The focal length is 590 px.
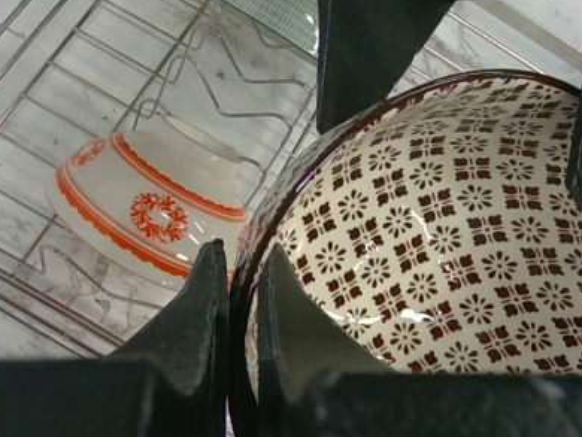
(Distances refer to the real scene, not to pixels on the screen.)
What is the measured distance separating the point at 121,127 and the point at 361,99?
9.54 inches

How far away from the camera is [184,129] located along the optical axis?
28.8 centimetres

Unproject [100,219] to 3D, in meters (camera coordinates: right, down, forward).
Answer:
(-0.085, 0.001, 0.257)

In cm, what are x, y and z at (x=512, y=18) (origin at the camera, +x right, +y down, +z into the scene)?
(14.3, -12.9, 37.8)

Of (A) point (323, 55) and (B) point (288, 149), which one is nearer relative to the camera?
(A) point (323, 55)

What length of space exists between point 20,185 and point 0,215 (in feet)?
0.07

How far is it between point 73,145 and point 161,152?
0.461 ft

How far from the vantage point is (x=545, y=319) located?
170mm

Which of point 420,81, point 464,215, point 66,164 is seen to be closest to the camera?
point 464,215

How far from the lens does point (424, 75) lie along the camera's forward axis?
47.7 cm

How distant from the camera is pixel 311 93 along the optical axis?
44.1 cm

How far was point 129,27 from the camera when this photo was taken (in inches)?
16.32

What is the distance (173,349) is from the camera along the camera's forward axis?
82mm

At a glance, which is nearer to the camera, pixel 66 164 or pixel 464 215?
pixel 464 215

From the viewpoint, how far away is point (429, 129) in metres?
0.15

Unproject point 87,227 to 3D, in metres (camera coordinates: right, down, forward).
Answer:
(-0.091, 0.004, 0.257)

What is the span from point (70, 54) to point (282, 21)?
0.17m

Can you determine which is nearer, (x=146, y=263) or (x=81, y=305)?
(x=146, y=263)

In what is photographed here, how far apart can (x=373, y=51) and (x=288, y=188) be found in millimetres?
105

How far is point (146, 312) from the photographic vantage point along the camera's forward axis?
37.5cm

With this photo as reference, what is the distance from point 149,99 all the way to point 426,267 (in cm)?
28.5

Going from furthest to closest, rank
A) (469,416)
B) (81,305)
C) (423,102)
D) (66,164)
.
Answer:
1. (81,305)
2. (66,164)
3. (423,102)
4. (469,416)

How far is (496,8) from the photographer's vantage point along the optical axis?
377 mm
